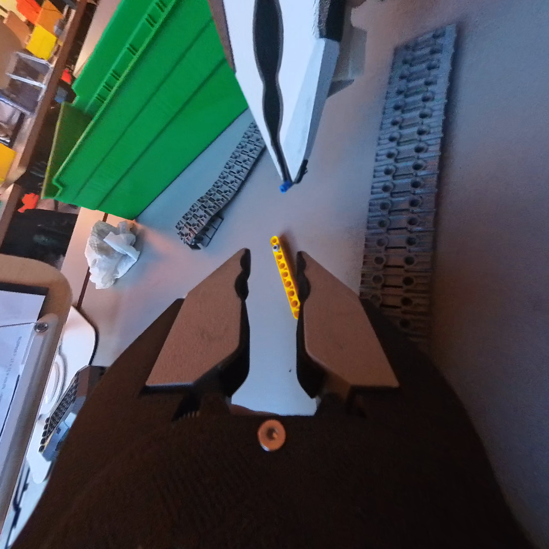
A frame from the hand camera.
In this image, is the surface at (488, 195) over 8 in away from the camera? nope
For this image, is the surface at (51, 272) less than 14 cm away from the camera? nope
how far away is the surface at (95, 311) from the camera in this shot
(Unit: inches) around 14.3 in
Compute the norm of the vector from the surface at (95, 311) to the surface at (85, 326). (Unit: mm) around 26 mm
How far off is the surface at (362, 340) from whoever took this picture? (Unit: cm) around 7.6 cm
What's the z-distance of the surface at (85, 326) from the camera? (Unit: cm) around 35.8 cm
